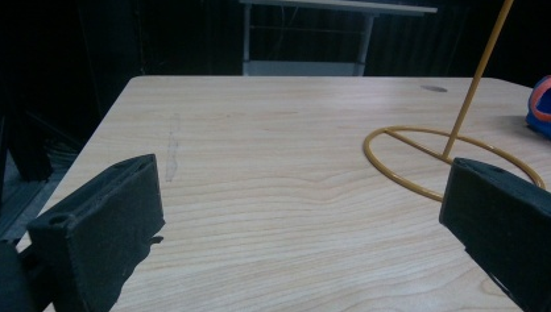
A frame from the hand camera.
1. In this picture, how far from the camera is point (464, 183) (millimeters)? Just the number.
83
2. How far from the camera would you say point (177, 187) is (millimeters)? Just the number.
225
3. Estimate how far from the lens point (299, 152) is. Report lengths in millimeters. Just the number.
289
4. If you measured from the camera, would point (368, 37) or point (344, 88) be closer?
point (344, 88)
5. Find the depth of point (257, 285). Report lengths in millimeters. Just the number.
153
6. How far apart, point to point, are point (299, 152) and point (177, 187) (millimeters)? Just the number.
124
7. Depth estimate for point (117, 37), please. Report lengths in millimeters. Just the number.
1180
